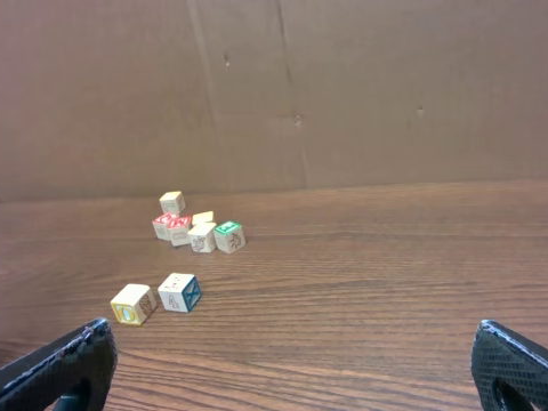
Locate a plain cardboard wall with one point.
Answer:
(409, 91)

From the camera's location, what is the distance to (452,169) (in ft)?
1.855

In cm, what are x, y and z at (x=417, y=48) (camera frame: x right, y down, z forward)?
(20.1, -22.0, 50.6)

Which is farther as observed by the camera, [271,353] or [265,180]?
[265,180]

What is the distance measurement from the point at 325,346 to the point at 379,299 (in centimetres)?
7.8

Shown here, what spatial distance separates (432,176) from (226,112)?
13.99 inches

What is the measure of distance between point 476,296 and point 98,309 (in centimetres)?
41.1

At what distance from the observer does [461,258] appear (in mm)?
401

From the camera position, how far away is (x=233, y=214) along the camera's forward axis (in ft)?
2.008

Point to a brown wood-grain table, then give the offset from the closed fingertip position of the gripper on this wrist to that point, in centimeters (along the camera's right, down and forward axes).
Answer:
(409,251), offset (15.7, 2.0, 33.7)

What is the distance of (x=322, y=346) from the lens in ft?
1.080

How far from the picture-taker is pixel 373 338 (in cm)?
32.6

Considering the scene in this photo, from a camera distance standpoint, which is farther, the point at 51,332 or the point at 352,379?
the point at 51,332

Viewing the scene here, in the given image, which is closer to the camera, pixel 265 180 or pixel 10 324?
pixel 10 324

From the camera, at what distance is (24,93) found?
75.8 centimetres

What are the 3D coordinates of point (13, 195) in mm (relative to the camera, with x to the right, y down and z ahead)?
(-625, -23, 912)

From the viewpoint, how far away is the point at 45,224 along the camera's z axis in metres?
0.719

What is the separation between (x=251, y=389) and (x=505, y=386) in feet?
0.851

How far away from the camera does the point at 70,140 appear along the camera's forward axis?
0.774 meters
